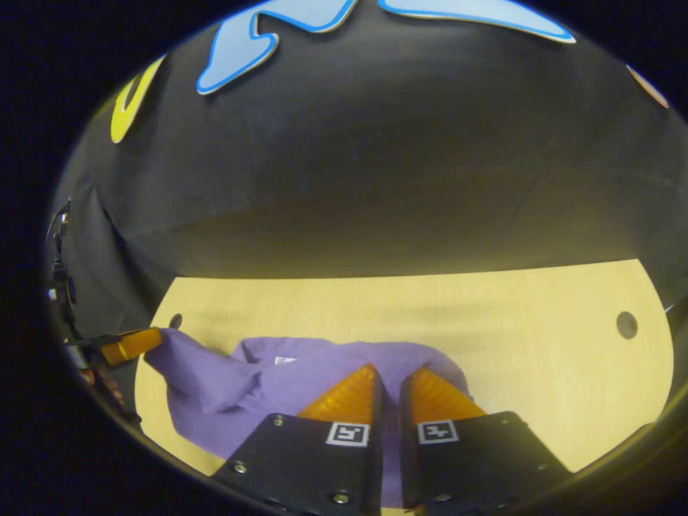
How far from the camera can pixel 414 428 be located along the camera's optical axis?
0.060 m

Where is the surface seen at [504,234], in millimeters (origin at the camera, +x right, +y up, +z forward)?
(218, 39, 260)

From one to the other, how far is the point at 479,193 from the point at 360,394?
0.824 feet

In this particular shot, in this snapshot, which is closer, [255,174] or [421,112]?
[421,112]

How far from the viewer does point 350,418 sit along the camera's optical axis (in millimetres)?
75

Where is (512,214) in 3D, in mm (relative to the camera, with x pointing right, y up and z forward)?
(208, 65, 229)

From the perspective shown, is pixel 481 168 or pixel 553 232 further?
pixel 553 232

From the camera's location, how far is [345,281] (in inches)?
16.08

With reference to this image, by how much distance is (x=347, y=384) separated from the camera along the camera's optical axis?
0.108m

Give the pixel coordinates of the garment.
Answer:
(266, 380)

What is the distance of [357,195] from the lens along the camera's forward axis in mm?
262

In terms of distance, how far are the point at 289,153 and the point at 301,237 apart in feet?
0.505

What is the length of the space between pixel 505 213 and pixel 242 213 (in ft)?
1.189

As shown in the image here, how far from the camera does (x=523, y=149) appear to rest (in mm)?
156

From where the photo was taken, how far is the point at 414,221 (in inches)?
11.02

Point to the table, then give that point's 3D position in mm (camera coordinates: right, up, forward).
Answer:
[503, 322], at (218, -104, 252)

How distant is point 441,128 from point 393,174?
7.6 centimetres

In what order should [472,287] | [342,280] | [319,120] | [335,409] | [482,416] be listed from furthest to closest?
[342,280]
[472,287]
[319,120]
[335,409]
[482,416]

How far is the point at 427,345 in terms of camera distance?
272mm
